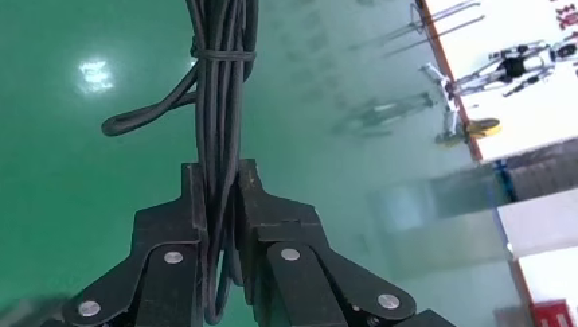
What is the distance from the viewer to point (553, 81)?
769.8cm

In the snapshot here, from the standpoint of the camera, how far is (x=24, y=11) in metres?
0.722

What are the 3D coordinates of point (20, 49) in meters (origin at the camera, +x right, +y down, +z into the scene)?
(-0.337, -0.145, 0.695)

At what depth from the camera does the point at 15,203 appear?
624 millimetres

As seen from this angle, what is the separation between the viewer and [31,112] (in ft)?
2.232

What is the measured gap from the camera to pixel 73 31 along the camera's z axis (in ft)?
2.610

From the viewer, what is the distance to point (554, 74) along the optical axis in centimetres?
769.7

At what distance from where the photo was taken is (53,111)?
2.334ft

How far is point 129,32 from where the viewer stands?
3.014ft

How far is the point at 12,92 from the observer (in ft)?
2.178
